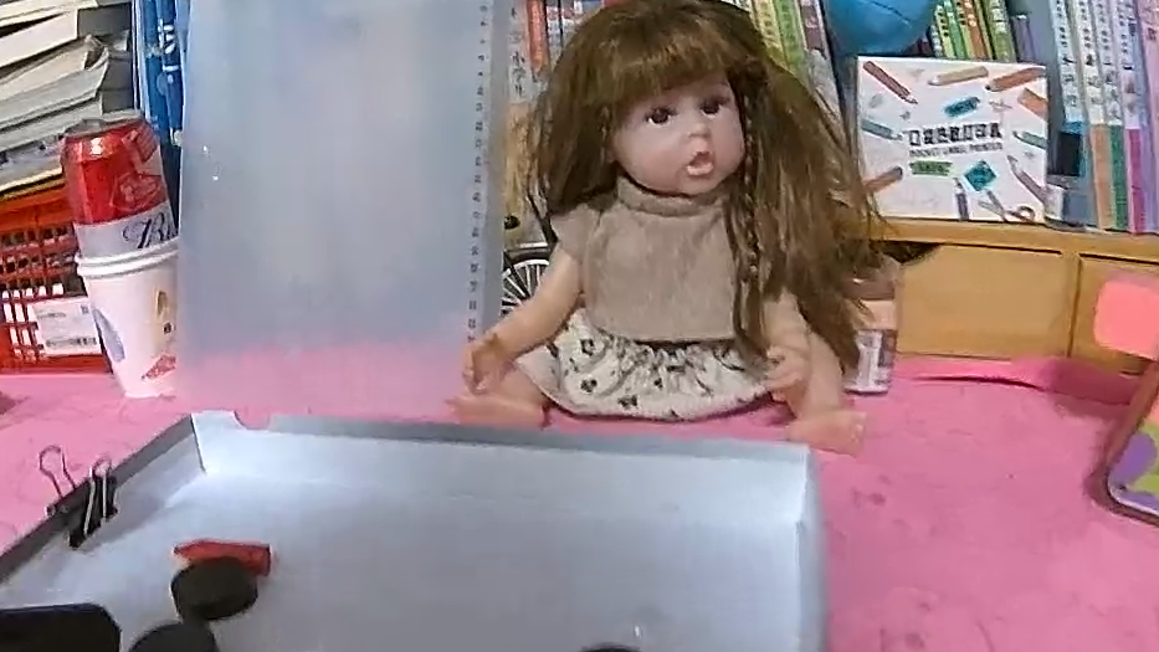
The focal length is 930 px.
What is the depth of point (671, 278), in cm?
48.0
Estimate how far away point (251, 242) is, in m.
0.544
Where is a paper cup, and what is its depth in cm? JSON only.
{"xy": [134, 288], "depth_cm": 53.9}
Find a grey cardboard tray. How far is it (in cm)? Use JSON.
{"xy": [445, 563], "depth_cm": 36.2}
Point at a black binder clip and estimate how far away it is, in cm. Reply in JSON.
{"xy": [86, 502], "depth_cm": 36.2}
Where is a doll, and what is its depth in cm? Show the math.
Position in the image: (707, 210)
Edge pixels: (542, 202), (867, 228)
Size in the image = √((867 − 542)² + (228 − 202)²) = 326 px
Actual size ≈ 17.5 cm
Distance from the camera = focal length × actual size / size in the image = 930 × 17.5 / 326 = 49.9 cm
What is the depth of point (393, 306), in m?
0.524
